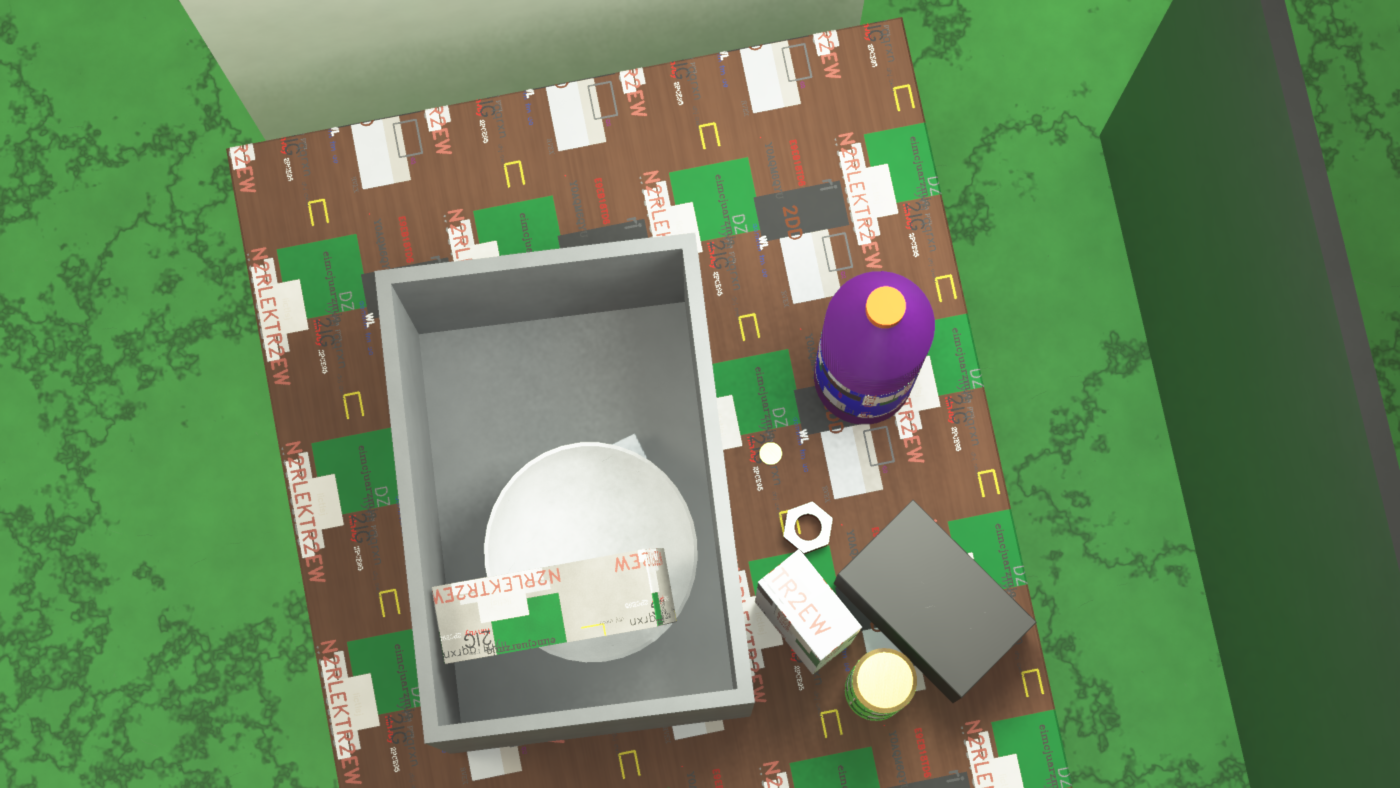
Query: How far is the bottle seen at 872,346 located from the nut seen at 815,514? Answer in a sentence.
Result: The vector from the bottle seen at 872,346 to the nut seen at 815,514 has a length of 0.9 ft.
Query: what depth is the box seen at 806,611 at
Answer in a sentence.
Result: The box seen at 806,611 is at a depth of 7.3 ft.
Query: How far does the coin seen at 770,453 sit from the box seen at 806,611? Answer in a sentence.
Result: The vector from the box seen at 806,611 to the coin seen at 770,453 has a length of 0.8 ft.
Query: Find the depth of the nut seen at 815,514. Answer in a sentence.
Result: Relative to the camera, the nut seen at 815,514 sits at a depth of 7.8 ft.
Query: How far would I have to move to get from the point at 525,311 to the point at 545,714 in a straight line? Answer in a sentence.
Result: Taking depth into account, the point at 525,311 and the point at 545,714 are 1.3 ft apart.
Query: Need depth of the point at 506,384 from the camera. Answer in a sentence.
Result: The point at 506,384 has a depth from the camera of 7.9 ft.
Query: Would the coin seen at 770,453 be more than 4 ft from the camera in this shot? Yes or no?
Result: Yes
